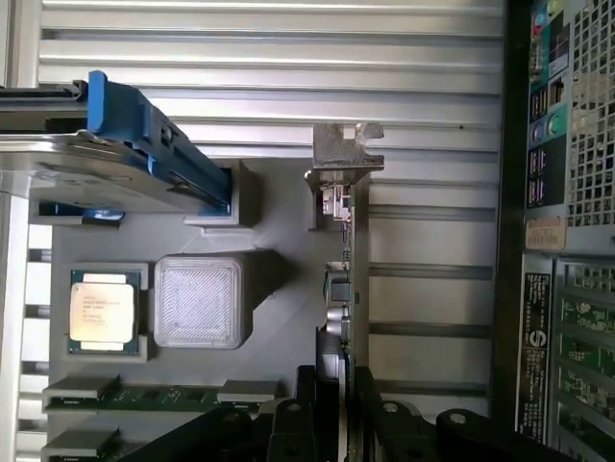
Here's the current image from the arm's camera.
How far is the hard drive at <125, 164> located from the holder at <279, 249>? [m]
Just about 0.137 m.

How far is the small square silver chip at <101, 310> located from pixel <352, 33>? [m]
Just about 0.243 m.

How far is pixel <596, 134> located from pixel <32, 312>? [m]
Just about 0.350 m.

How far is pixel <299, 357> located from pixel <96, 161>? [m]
Just about 0.175 m.

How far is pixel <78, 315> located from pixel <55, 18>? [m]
Just about 0.211 m.

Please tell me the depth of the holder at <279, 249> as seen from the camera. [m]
Close to 0.247 m.

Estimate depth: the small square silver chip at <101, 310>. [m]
That's 0.234 m.

